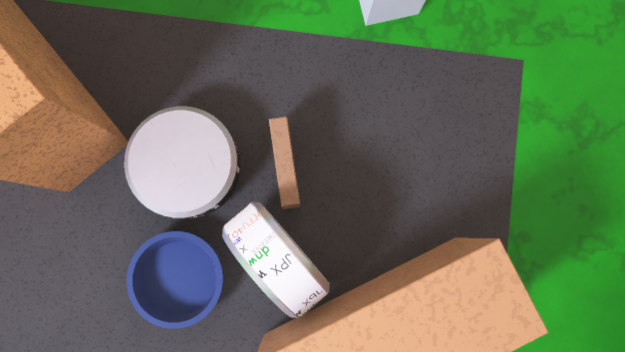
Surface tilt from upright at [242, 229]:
45°
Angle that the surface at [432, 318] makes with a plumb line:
90°
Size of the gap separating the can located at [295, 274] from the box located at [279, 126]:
10 mm
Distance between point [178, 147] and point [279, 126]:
77 mm
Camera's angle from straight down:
6°
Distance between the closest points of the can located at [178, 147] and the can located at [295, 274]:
19 mm
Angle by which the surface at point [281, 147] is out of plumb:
90°
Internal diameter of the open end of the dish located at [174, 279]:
64 mm
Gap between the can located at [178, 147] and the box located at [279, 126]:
28 mm
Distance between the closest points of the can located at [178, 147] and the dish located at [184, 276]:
10 mm
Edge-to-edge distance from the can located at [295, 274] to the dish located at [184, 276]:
16 mm
